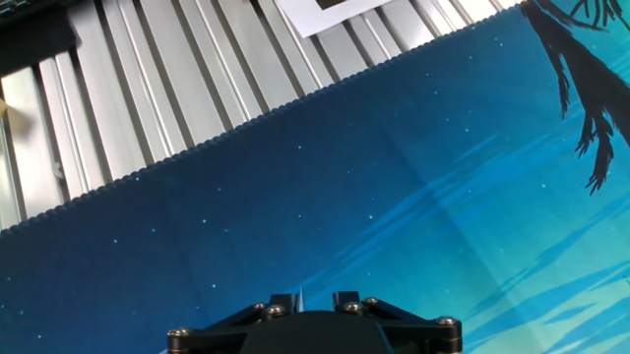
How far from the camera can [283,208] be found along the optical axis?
40.3 cm

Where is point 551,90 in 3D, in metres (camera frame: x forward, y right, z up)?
(0.449, 0.234, 0.093)

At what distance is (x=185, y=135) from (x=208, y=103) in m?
0.041

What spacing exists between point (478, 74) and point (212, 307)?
343mm

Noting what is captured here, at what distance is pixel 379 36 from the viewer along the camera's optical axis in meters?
0.482

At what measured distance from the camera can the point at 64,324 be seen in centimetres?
36.5

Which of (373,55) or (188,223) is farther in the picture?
(373,55)

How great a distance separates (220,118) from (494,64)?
0.943 ft

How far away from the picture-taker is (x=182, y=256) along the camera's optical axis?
1.269 ft

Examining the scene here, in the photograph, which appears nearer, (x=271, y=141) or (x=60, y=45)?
(x=271, y=141)

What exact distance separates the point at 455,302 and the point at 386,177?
12.4cm

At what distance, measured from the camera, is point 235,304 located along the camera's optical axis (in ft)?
1.211

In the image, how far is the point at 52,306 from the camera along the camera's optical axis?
371 millimetres

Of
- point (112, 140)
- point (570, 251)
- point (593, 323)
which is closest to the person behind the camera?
point (593, 323)

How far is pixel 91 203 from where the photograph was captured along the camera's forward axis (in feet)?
1.337

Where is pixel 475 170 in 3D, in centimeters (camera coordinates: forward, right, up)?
(41.5, 14.6, 1.2)

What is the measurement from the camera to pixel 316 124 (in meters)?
0.438

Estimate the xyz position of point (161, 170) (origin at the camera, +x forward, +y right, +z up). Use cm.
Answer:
(42.0, -14.8, 1.2)

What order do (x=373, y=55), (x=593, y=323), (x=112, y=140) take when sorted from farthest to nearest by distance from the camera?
(x=373, y=55) → (x=112, y=140) → (x=593, y=323)

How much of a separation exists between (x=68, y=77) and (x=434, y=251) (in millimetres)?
408

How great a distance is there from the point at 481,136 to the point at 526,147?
4.2 centimetres

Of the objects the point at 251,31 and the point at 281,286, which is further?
the point at 251,31

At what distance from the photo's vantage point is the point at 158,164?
0.423 m
